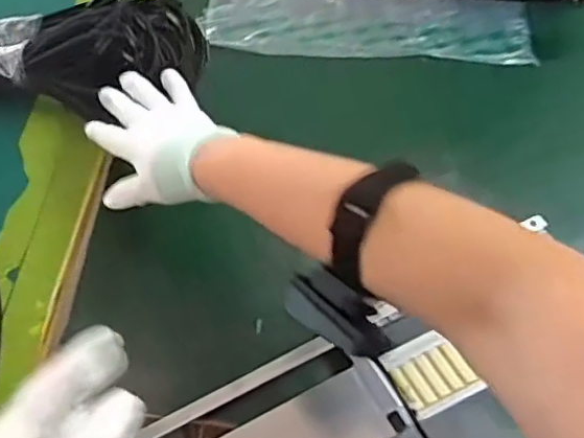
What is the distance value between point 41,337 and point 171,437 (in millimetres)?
131

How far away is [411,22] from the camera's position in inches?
29.00

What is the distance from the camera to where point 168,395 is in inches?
21.62

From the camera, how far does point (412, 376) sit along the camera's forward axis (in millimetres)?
503

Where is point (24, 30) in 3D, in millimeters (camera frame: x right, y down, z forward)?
(-275, -193, 604)

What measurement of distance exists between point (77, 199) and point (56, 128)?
0.278ft

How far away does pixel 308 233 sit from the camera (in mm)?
424

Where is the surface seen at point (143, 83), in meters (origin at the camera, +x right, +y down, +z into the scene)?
(-0.134, -0.121, 0.542)

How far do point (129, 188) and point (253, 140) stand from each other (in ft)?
0.466

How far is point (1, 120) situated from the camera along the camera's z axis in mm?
622

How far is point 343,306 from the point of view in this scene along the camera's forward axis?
1.287ft

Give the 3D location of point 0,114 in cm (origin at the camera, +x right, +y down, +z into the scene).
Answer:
(-31.0, -11.2, 62.0)

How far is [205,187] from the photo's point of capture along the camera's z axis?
17.63 inches

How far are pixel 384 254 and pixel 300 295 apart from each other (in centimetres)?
6.7

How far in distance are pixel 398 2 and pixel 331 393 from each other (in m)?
0.443

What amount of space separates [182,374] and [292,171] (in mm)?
235

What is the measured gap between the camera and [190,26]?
22.98 inches

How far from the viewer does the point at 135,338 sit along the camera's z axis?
54.9 centimetres
